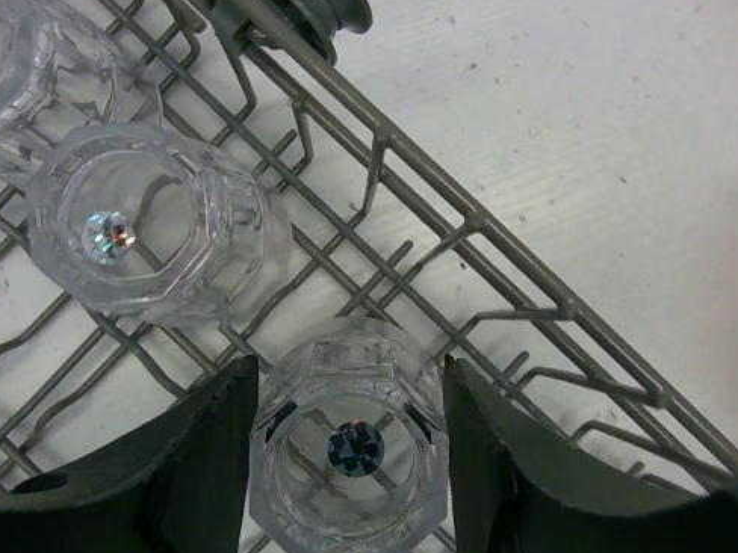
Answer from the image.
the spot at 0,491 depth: 21.1cm
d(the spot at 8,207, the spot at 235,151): 8.5cm
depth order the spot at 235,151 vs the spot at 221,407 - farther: the spot at 235,151
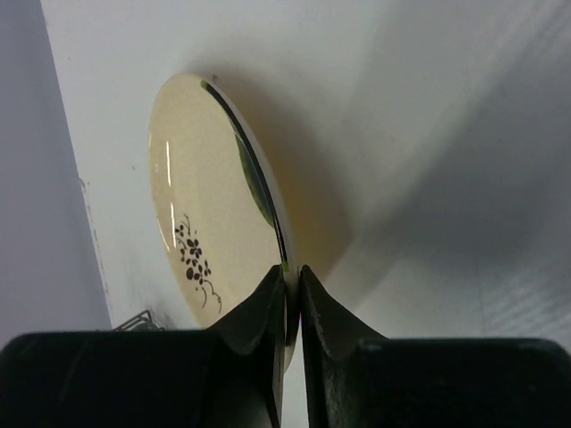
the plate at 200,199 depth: 20.3cm
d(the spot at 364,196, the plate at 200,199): 10.6cm
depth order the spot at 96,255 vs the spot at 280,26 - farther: the spot at 96,255
